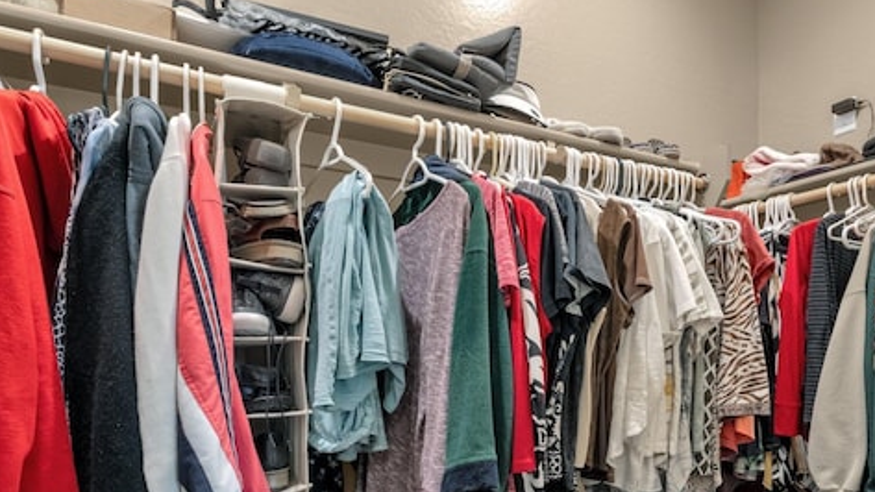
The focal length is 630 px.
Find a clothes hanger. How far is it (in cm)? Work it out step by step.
Pixel: (339, 154)
Edge pixels: (332, 100), (363, 195)
Span in pixels = √((363 − 332)² + (195 − 100)²) = 100 px
Actual span ≈ 22.4 cm
Depth = focal length × actual span / span in pixels = 630 × 22.4 / 100 = 141.1 cm
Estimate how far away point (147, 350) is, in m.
1.025
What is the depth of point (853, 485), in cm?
158.4
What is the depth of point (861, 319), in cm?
160.6
